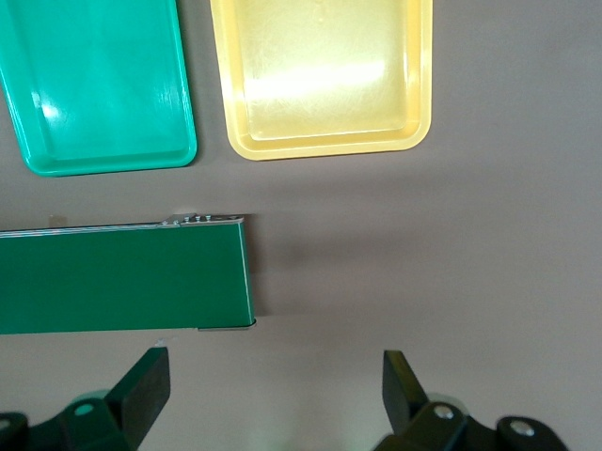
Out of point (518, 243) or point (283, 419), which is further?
point (283, 419)

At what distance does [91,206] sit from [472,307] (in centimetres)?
60.7

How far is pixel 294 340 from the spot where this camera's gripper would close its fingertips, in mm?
451

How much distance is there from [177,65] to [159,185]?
170mm

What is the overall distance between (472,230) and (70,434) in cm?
53.5

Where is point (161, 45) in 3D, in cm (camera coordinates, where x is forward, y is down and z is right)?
(48.2, -24.3, -19.0)

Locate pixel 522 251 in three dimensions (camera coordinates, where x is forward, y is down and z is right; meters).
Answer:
(0.534, 0.036, 0.323)

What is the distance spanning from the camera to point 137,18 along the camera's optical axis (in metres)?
0.475

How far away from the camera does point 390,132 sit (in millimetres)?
491

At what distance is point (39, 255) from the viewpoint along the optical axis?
49.9 cm

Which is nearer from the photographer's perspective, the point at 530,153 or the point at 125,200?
the point at 530,153

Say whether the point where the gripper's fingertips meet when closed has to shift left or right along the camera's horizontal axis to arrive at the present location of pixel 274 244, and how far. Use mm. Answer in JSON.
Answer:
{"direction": "left", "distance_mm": 33}

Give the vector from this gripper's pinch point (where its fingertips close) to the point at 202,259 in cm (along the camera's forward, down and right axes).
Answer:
(32.6, -1.6, -12.5)

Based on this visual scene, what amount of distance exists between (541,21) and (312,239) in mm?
406

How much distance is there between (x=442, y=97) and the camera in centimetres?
48.1

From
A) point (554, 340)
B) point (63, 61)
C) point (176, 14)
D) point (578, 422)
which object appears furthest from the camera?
point (578, 422)

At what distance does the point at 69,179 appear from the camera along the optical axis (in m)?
0.542

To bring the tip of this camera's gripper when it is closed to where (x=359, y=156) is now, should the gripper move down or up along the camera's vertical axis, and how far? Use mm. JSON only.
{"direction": "up", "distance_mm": 159}

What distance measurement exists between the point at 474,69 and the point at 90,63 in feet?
1.689

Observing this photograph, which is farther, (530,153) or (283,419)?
(283,419)

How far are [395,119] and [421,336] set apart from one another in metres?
0.340

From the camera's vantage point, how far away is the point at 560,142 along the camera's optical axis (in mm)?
489

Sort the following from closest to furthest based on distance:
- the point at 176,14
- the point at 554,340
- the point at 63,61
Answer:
the point at 176,14
the point at 63,61
the point at 554,340

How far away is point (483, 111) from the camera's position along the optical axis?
48.3cm

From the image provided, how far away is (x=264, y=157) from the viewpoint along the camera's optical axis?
0.492 meters

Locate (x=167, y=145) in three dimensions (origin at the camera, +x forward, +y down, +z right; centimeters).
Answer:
(51.8, -11.7, -19.3)

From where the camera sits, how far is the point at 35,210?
0.559m
